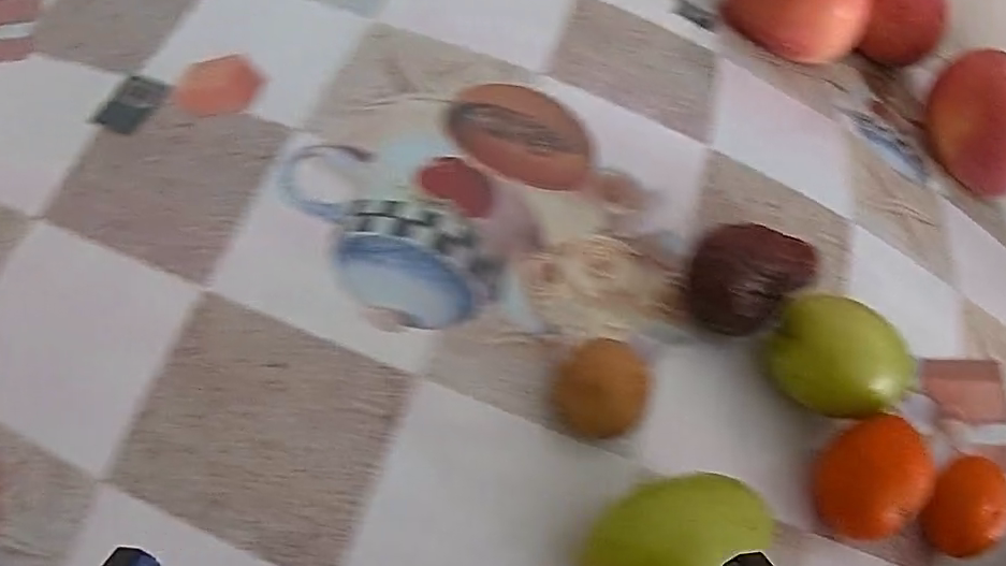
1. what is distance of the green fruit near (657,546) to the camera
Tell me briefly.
The distance between the lens and the green fruit near (657,546) is 14.0 cm.
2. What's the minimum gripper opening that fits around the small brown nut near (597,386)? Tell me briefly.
The estimated width of the small brown nut near (597,386) is 2.6 cm.
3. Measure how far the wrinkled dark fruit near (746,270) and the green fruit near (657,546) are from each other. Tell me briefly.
The wrinkled dark fruit near (746,270) and the green fruit near (657,546) are 8.7 cm apart.
